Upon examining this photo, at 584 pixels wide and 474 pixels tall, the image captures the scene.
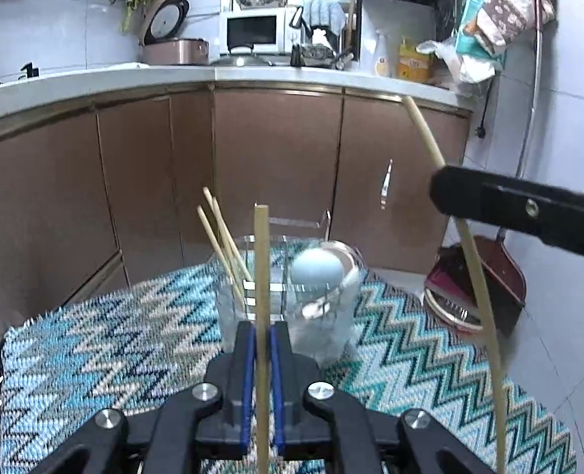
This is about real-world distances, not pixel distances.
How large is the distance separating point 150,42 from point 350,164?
1.131 metres

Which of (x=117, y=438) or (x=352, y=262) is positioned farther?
(x=352, y=262)

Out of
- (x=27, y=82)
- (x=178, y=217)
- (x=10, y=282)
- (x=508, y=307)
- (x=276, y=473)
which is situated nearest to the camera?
(x=276, y=473)

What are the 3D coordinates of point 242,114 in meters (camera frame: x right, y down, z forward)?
(-0.167, -0.431, 1.029)

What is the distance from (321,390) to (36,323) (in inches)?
18.41

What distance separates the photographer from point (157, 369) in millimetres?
318

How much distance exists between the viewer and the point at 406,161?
1.028m

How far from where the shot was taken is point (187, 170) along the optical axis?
0.912 meters

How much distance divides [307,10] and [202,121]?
677 mm

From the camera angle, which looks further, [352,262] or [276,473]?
[352,262]

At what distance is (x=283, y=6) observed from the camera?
50.87 inches

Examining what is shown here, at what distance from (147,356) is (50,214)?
0.291 meters

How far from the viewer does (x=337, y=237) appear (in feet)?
3.949

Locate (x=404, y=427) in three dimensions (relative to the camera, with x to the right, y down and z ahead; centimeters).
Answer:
(3.0, 4.8, 6.6)

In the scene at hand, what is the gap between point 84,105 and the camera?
16.98 inches

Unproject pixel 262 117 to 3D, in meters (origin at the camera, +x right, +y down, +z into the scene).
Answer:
(-0.097, -0.413, 1.028)

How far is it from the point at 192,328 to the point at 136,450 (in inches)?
13.56

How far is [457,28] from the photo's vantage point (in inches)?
30.82

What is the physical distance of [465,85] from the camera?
0.778 meters

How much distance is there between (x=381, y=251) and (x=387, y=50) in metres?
0.960

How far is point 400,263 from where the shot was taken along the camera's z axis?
121.9cm

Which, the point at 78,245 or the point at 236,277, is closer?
the point at 236,277

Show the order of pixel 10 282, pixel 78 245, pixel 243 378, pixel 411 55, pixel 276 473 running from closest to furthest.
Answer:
pixel 243 378
pixel 276 473
pixel 10 282
pixel 78 245
pixel 411 55
